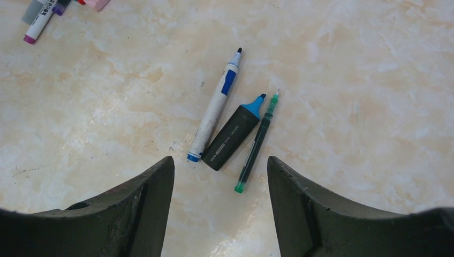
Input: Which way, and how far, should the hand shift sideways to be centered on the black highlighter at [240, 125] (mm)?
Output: 19mm right.
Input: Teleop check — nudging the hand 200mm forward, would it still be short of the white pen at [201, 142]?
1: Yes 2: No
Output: 2: No
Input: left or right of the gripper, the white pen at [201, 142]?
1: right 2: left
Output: 2: left
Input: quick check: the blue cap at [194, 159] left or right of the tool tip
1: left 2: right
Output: 1: left
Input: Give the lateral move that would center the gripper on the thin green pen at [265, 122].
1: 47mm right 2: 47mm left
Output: 1: 47mm right
